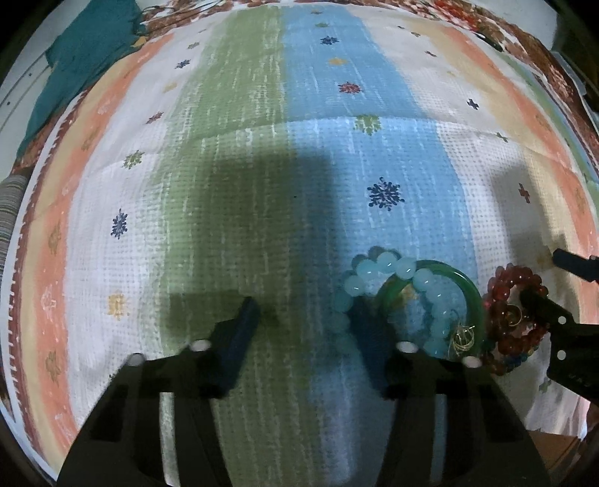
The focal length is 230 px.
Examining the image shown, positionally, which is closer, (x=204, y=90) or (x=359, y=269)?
(x=359, y=269)

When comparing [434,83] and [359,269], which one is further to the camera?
[434,83]

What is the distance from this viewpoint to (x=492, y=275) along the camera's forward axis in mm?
115

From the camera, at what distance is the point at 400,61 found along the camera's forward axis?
180mm

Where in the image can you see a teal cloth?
[85, 56]

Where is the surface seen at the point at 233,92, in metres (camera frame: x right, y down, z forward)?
(-0.064, -0.139, 0.167)

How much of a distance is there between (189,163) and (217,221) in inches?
2.21

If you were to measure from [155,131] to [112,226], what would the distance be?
9.3 centimetres

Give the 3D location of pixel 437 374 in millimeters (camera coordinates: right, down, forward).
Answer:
(47, 45, 62)

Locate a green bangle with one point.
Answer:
(467, 292)

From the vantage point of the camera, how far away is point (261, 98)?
0.162m

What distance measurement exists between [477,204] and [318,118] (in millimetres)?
132

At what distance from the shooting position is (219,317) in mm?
113

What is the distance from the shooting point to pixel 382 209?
130 millimetres

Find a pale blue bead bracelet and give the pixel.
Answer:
(377, 278)

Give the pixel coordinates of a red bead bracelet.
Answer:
[513, 318]

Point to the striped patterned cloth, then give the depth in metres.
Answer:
[261,149], 0.144 metres

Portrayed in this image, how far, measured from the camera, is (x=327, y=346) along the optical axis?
0.110m

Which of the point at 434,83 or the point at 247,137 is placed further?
the point at 434,83

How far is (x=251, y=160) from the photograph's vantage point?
0.466ft

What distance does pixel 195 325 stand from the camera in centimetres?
11.2

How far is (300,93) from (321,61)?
0.066 metres
